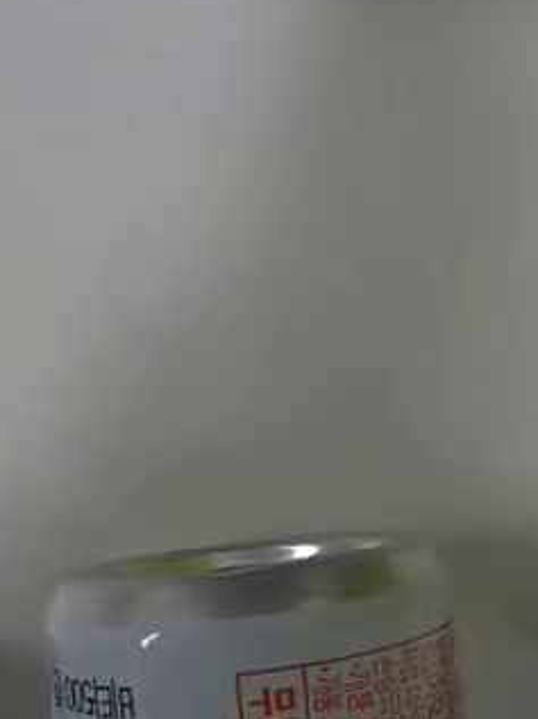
The range from the camera to the point at (468,656) is 13.9 centimetres.
Measured in 3D, the distance from the point at (110,552) to the point at (468,656) is 6.0 centimetres.
Along the camera's viewing axis, the point at (234,91) is 15.3 centimetres out.
The distance separating the point at (275,382) and the point at (87,171) is roughly 4.8 centimetres.
The segment joining the point at (234,91) and the point at (432,588) has a length of 8.8 centimetres.
The point at (87,171) sits 15.3 centimetres from the camera.
From the lens, the point at (48,157) is about 15.3 centimetres away.
